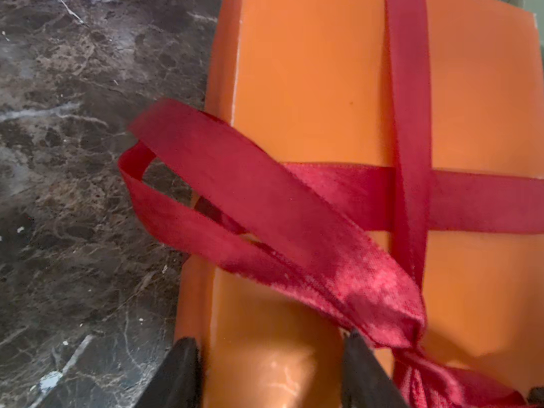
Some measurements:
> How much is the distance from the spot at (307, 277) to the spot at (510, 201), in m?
Approximately 0.089 m.
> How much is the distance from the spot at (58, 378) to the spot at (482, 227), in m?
Approximately 0.197 m.
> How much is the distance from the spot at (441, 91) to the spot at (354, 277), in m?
Approximately 0.079 m.
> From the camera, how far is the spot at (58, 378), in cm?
17.1 cm, roughly.
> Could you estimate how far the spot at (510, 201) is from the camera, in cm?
The depth is 12.7 cm.
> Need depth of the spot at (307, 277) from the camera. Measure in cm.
Around 9.0 cm.
